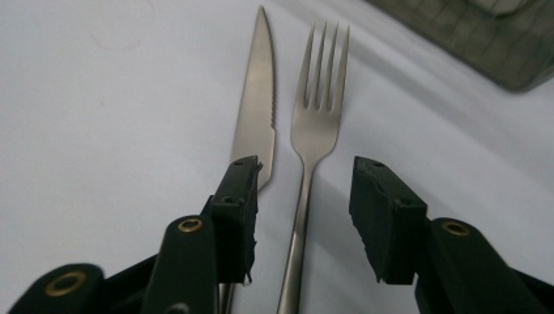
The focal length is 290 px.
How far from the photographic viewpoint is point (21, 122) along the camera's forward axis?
0.155m

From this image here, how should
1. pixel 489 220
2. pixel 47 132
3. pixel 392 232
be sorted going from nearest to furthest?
1. pixel 392 232
2. pixel 489 220
3. pixel 47 132

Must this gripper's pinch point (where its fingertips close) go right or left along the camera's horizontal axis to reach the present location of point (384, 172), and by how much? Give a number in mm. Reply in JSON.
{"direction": "right", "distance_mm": 25}

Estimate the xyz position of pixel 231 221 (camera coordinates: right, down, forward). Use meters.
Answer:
(-0.011, 0.016, 0.071)

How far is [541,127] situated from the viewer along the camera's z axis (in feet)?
0.449

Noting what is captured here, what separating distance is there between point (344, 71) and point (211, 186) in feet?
0.296

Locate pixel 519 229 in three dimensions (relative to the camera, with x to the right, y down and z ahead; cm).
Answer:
(11.0, 3.3, 12.8)

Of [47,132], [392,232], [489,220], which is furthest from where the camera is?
[47,132]

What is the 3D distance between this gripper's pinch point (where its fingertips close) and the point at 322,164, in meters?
0.031

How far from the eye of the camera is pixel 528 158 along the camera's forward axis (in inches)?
5.28

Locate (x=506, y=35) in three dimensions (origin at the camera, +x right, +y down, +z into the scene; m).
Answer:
(0.099, -0.052, 0.121)

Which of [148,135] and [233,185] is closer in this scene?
[233,185]

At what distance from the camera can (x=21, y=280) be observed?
0.450ft

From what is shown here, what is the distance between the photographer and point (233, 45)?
0.515ft

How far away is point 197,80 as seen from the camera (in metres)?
0.154

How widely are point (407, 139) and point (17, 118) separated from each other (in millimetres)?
209

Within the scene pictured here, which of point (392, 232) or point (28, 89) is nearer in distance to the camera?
point (392, 232)

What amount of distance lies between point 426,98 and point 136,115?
15.2cm

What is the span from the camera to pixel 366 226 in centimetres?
8.7

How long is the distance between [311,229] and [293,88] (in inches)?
2.85

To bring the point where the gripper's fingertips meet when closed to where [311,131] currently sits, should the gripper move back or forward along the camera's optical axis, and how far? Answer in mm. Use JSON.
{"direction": "forward", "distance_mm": 30}

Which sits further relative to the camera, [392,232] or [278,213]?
[278,213]

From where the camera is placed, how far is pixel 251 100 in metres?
0.148

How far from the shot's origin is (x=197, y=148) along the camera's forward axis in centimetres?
14.6

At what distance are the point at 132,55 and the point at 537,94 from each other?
0.701ft

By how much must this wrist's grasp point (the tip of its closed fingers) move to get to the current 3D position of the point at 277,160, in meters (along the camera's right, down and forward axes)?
(-0.008, -0.005, 0.030)
